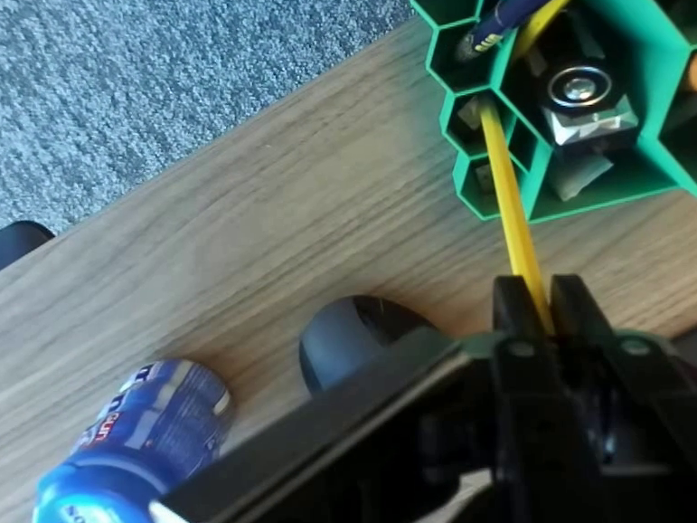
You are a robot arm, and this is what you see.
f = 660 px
The photo places the point at x=468, y=398 at a depth of 11.8 centimeters.
Comparing the point at x=151, y=118 and the point at x=551, y=448, the smaller distance from the camera belongs to the point at x=551, y=448.
The range from the camera to the point at x=345, y=434 is 10.2 centimeters.
The distance separating the point at x=588, y=352 and the point at x=345, y=434 is roughly 5.9 centimeters.
